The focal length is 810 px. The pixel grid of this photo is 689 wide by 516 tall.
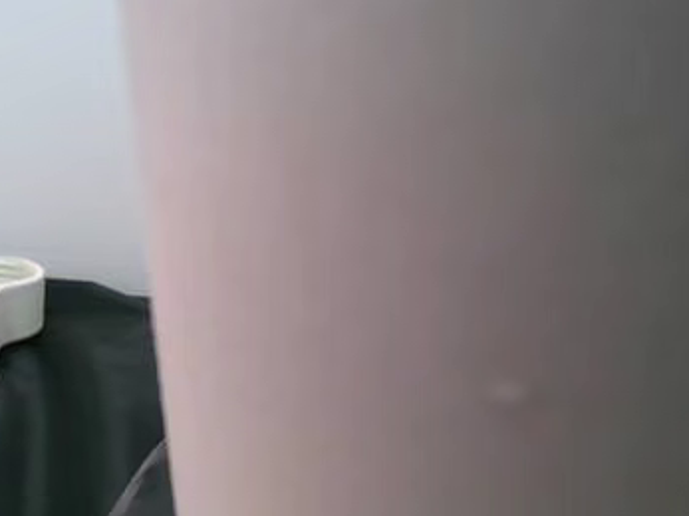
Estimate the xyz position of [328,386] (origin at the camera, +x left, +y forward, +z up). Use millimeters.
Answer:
(1, 54, -9)

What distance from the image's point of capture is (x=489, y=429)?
51 millimetres

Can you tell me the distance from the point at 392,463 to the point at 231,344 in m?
0.014

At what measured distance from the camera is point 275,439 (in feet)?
0.185

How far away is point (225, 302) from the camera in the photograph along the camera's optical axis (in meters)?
0.056

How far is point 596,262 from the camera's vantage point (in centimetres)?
4.8

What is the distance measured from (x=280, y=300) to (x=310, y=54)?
0.052 feet

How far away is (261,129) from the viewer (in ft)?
0.173

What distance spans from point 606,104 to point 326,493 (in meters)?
0.031

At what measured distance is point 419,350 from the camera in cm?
5.1

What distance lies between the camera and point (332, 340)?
0.175 ft

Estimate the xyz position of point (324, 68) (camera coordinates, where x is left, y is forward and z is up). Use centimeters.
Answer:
(0.1, 5.0, 1.1)

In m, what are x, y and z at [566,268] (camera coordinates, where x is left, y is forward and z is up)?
(-0.013, 0.048, -0.001)

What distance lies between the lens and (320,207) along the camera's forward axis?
5.2cm

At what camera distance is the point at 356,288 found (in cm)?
5.2
